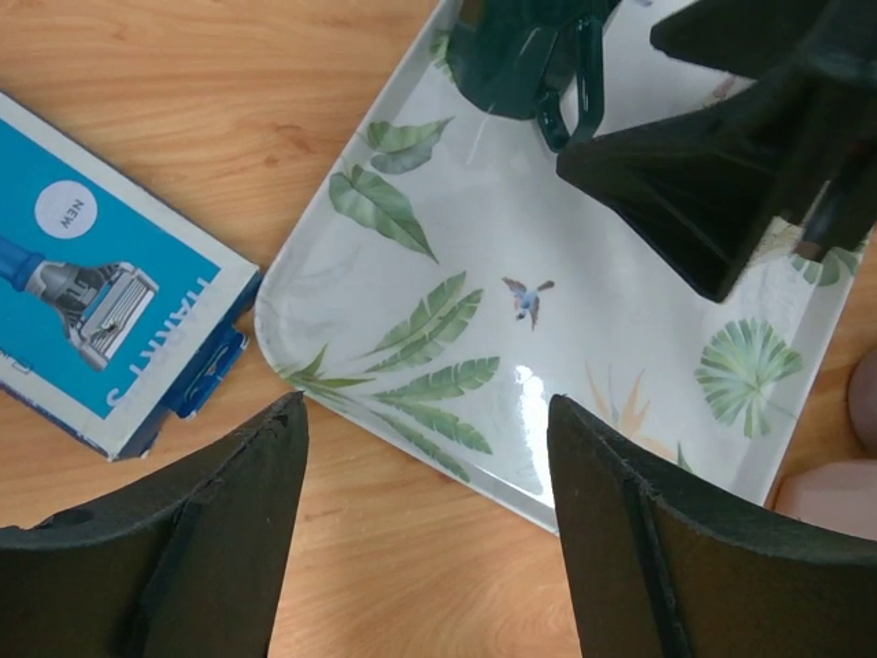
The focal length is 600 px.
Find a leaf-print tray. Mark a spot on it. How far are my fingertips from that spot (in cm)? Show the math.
Where the fingertips would meet: pixel (425, 404), depth ≈ 14.9 cm
Leaf-print tray: pixel (466, 295), depth ≈ 33.9 cm
Forward = object depth - fingertip depth = 33.9 - 14.9 = 19.0 cm
Right of the fingertips ≈ 2.2 cm
Down from the fingertips ≈ -4.0 cm
Straight-line distance = √(forward² + right² + down²) = √(19.0² + 2.2² + (-4.0)²) = 19.5 cm
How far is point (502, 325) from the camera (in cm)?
34.1
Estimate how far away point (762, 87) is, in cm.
14.3
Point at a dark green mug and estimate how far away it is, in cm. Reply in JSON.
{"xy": [524, 41], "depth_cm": 29.5}
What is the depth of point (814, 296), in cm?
37.8
